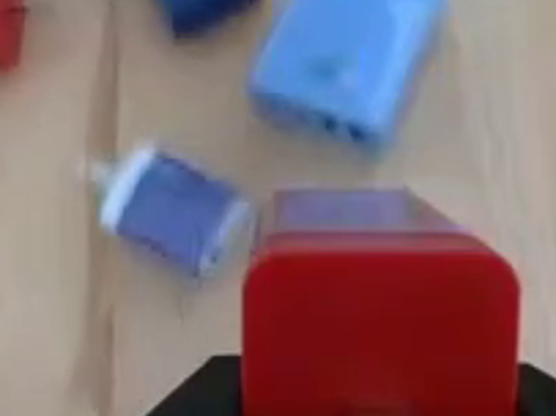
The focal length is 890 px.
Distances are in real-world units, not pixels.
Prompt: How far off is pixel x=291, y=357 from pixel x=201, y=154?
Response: about 21 centimeters

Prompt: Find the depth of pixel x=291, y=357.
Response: about 9 centimeters

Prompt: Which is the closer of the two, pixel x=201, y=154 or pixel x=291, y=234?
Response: pixel x=291, y=234

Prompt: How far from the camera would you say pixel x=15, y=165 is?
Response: about 29 centimeters

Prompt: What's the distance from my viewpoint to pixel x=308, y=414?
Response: about 9 centimeters

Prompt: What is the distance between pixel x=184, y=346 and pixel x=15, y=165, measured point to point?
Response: about 8 centimeters

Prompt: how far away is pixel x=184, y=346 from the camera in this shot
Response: about 27 centimeters

